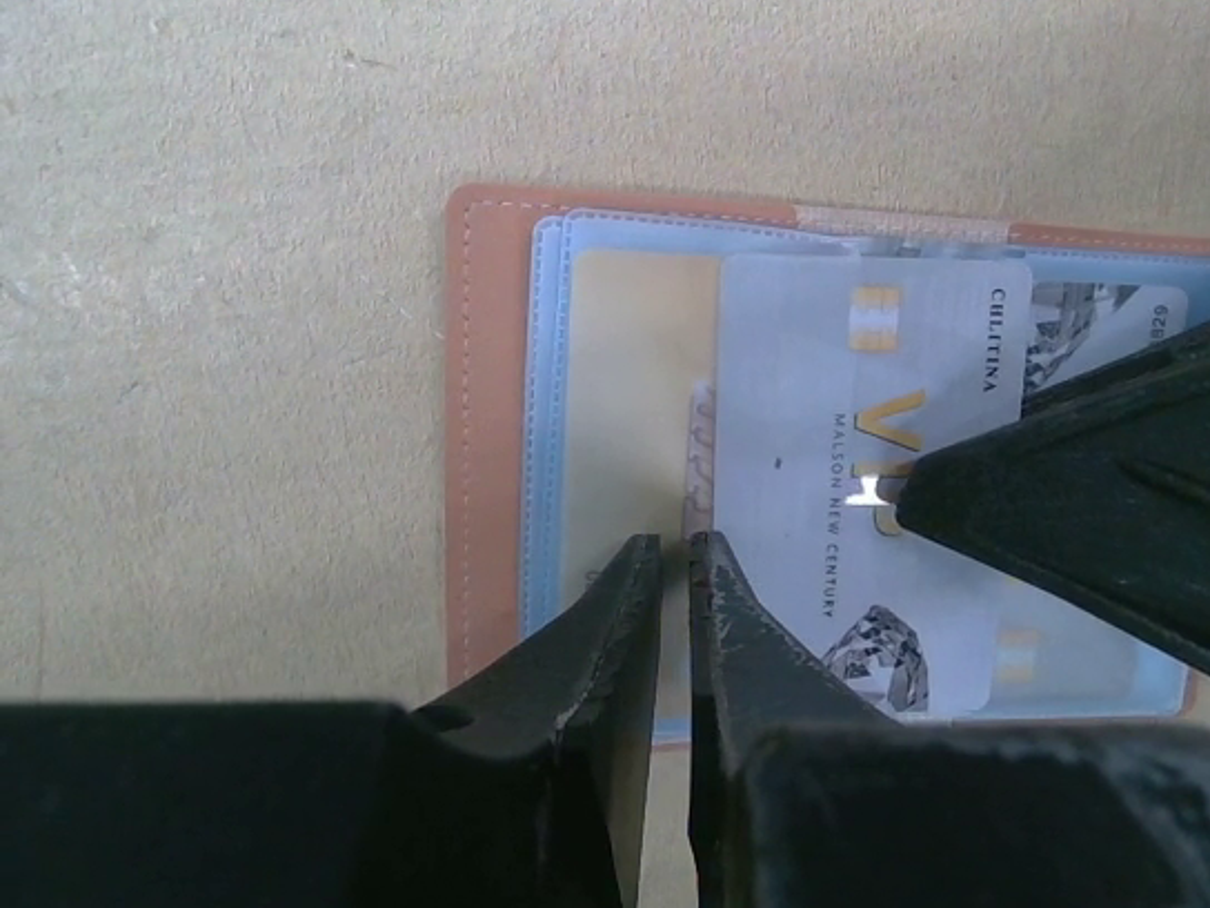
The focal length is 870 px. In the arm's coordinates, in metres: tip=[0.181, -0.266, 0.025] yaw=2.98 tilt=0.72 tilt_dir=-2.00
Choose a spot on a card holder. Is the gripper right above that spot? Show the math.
Card holder: pixel (486, 443)
Going straight down, the gripper lands at: (663, 531)
Offset right in the picture ~ -0.030 m
Offset up in the picture ~ 0.018 m
Picture right, in the arm's axes = (cos(yaw), sin(yaw)) = (cos(2.98), sin(2.98)) = (-0.987, 0.161)
Picture up, in the arm's axes = (-sin(yaw), cos(yaw)) = (-0.161, -0.987)
Move = offset right * picture right + offset up * picture up = -0.030 * (-0.987, 0.161) + 0.018 * (-0.161, -0.987) = (0.027, -0.023) m
Goal = tip + move = (0.181, -0.266) + (0.027, -0.023) = (0.208, -0.289) m
Length of the move = sqrt(0.027**2 + (-0.023)**2) = 0.035 m
Lined up (within 0.02 m)? 0.035 >= 0.02, so no
